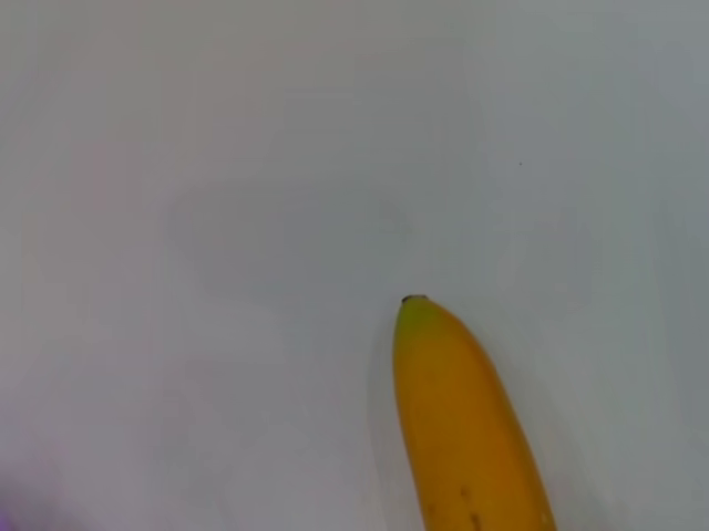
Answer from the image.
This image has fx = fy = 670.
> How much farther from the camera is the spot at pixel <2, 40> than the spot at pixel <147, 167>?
70 mm farther.
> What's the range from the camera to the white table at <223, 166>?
It's roughly 325 mm from the lens.
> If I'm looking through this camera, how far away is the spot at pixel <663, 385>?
232 mm from the camera.
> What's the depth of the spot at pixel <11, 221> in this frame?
I'd estimate 320 mm.
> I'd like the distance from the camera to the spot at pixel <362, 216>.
The depth is 295 mm.
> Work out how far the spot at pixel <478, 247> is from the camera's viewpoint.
It's about 276 mm away.
